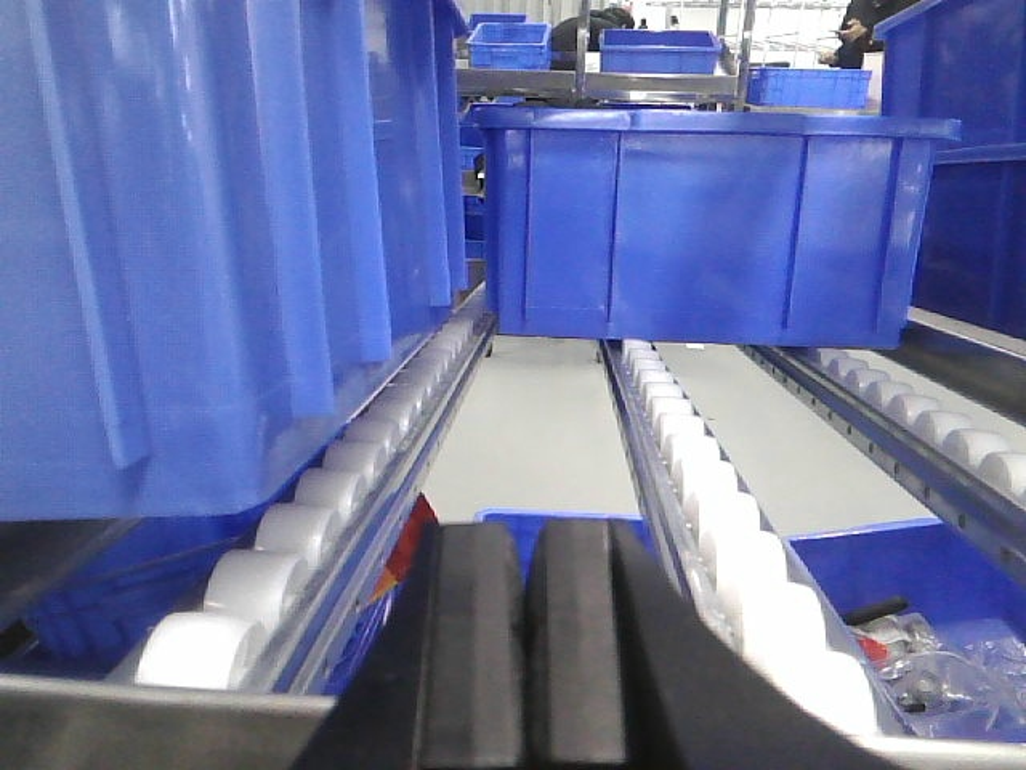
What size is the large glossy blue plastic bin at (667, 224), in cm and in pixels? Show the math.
Physical span ≈ 33.7 cm
Opposite edges: (485, 218), (920, 234)
Apparent span = sqrt((920 - 485)^2 + (234 - 218)^2) = 435 px
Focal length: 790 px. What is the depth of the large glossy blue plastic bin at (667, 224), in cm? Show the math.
Distance from the camera = focal length * physical span / apparent span = 790 * 33.7 / 435 = 61.2 cm
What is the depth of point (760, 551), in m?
0.295
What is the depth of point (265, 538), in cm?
27.8
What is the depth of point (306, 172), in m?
0.220
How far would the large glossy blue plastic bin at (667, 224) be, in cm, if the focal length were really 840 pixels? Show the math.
Distance from the camera = focal length * physical span / apparent span = 840 * 33.7 / 435 = 65.1 cm
